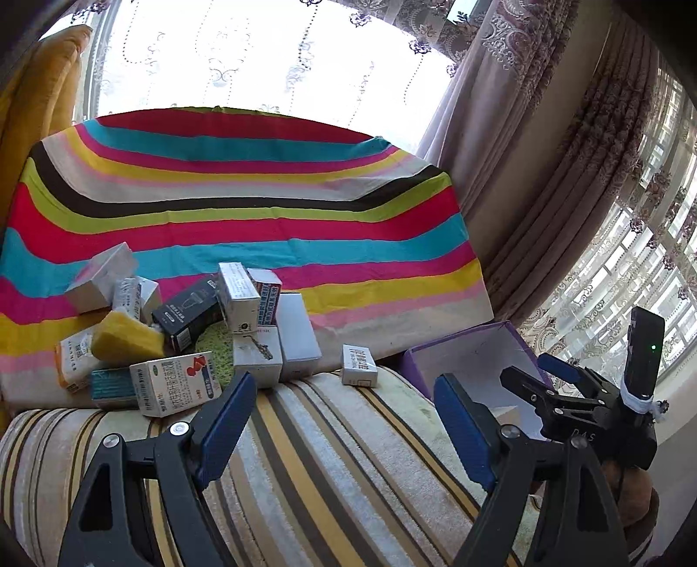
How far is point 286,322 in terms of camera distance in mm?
260

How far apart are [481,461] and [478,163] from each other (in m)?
0.648

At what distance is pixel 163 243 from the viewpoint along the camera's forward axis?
32.4 centimetres

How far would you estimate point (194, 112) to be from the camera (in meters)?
0.446

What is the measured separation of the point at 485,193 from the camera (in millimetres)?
734

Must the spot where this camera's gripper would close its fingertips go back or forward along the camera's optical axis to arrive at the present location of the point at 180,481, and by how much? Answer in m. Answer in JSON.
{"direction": "back", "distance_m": 0.083}

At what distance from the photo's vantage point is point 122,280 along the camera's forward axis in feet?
0.640

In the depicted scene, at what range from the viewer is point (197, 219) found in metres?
0.386

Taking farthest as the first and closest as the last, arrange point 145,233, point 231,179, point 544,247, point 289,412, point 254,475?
point 544,247 → point 231,179 → point 145,233 → point 289,412 → point 254,475

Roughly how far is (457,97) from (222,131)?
570 millimetres

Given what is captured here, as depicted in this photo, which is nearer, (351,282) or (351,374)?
(351,374)

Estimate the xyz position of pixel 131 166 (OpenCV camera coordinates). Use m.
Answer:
(-0.453, -0.290, 0.385)

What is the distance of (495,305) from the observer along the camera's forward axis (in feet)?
3.462

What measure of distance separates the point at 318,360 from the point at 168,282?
215 mm

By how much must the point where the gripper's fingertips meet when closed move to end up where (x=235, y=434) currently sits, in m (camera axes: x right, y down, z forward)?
(-0.040, 0.014, -0.045)

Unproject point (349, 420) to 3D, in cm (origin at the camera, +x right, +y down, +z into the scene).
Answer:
(0.4, 8.6, 18.2)

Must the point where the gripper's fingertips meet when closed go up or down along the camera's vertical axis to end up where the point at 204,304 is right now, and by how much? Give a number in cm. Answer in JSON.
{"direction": "up", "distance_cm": 3.3}

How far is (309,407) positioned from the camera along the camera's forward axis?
193 mm

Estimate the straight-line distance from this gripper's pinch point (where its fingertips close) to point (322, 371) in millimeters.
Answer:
160

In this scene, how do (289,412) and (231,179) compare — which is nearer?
(289,412)

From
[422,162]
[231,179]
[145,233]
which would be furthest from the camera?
[422,162]

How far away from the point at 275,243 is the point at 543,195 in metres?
1.042

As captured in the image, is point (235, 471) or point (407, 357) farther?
point (407, 357)

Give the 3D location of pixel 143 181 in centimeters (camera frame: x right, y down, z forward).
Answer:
(-41.0, -24.8, 39.8)

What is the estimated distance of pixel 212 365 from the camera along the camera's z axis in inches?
8.03

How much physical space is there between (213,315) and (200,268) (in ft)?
0.339

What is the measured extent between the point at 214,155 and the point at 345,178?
13.25 inches
